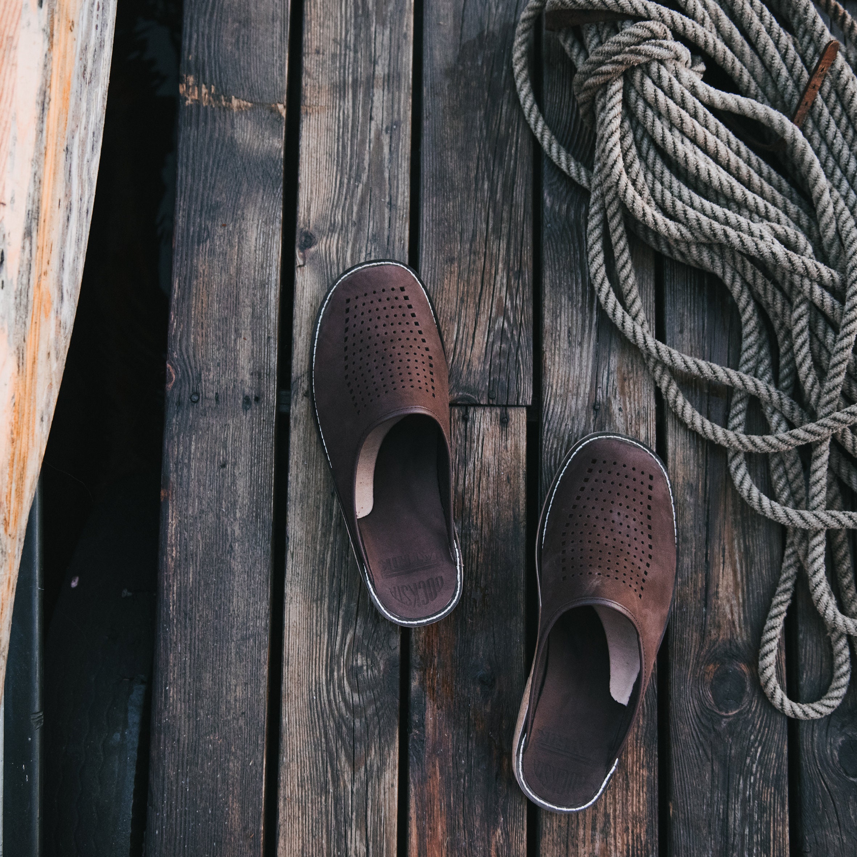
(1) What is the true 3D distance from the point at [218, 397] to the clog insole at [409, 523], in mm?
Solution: 173 millimetres.
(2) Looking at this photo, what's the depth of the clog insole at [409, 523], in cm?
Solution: 68.7 centimetres.
